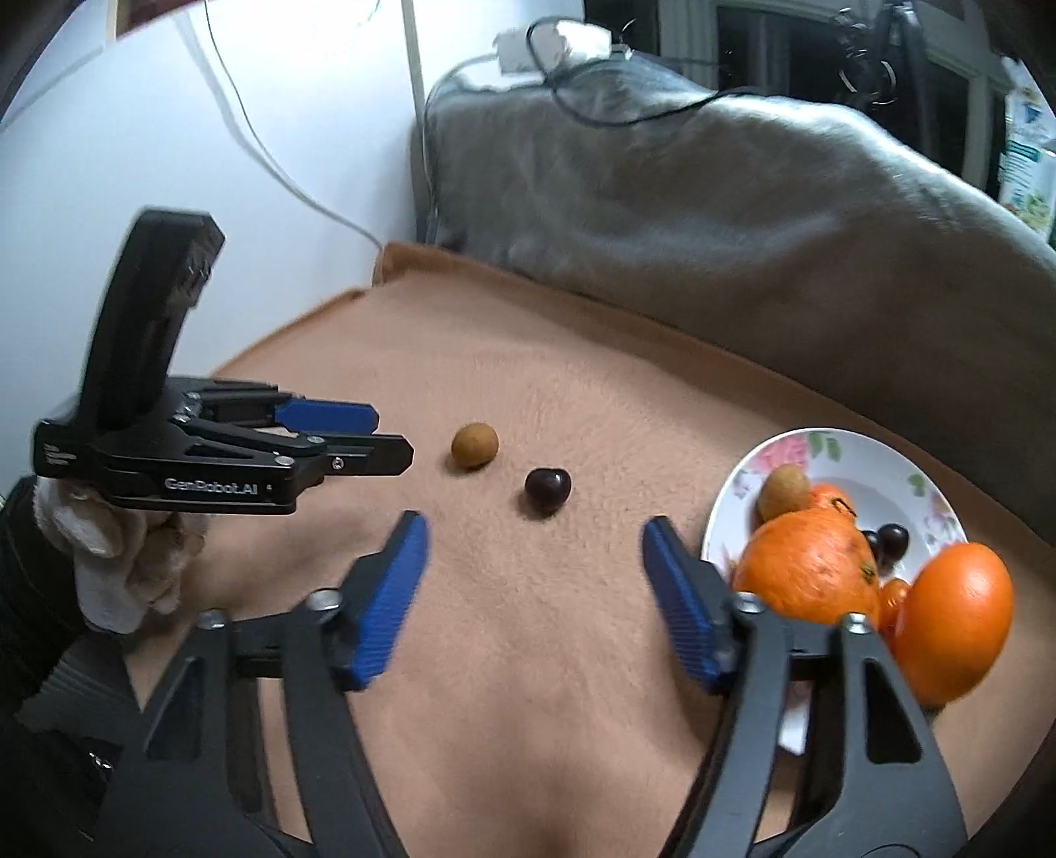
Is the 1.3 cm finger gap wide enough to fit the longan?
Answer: No
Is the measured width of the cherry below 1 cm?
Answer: No
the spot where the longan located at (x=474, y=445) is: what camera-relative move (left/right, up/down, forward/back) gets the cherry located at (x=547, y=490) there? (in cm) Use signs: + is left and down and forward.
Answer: [3.9, -2.1, 2.3]
